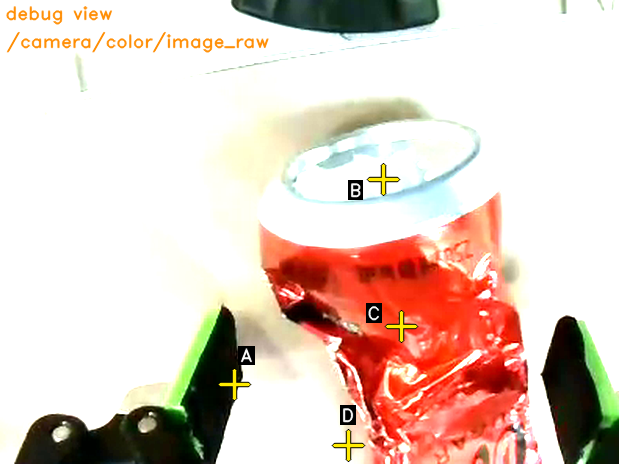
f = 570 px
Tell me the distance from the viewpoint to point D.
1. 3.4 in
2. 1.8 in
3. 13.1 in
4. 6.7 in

4

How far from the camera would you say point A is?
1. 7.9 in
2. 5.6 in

2

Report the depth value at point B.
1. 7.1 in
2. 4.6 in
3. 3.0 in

2

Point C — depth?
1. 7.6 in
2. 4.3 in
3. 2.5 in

2

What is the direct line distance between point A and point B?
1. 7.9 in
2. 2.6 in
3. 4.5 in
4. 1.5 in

2

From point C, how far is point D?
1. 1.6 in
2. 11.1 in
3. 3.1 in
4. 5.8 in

3

